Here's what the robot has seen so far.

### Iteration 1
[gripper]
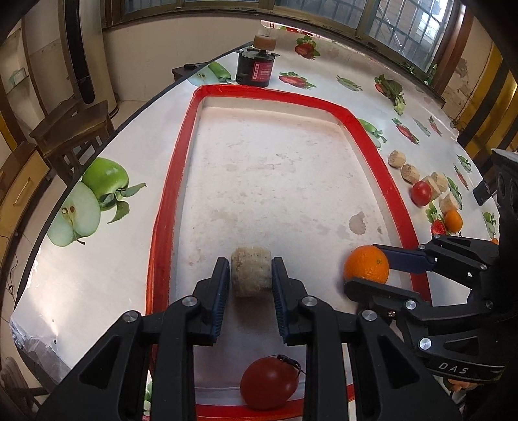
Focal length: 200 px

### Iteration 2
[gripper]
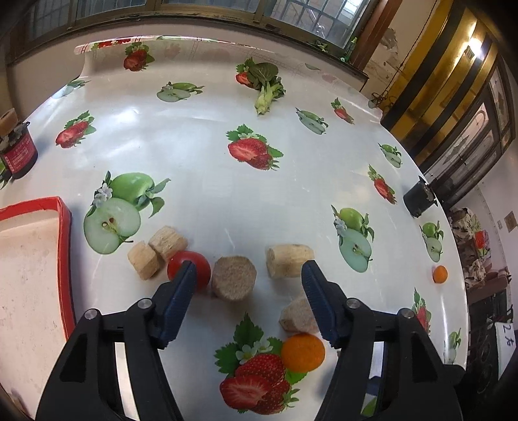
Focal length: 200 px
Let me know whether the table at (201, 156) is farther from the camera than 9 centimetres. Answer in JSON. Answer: {"result": true}
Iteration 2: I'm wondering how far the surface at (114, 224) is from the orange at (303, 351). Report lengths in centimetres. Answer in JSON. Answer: {"result_cm": 18.8}
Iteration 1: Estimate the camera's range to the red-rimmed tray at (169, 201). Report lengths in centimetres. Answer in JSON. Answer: {"result_cm": 12.5}
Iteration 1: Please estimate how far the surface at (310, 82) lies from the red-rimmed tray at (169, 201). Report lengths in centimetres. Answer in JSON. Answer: {"result_cm": 37.8}
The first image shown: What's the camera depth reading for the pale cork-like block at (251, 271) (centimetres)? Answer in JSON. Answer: {"result_cm": 11.0}
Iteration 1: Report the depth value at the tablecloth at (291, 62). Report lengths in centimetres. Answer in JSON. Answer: {"result_cm": 40.4}
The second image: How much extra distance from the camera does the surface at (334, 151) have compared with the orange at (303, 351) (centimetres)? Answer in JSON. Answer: {"result_cm": 21.0}
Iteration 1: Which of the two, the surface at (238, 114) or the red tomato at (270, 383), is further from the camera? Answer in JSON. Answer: {"result": "surface at (238, 114)"}
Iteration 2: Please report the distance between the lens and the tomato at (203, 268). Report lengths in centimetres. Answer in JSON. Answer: {"result_cm": 13.8}
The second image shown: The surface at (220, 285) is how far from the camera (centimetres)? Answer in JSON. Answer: {"result_cm": 12.7}
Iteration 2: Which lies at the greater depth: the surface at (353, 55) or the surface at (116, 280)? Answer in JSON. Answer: {"result": "surface at (353, 55)"}
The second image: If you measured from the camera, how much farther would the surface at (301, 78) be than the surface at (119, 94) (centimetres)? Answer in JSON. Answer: {"result_cm": 15.0}
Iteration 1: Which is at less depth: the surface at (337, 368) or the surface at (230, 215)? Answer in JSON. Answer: {"result": "surface at (337, 368)"}
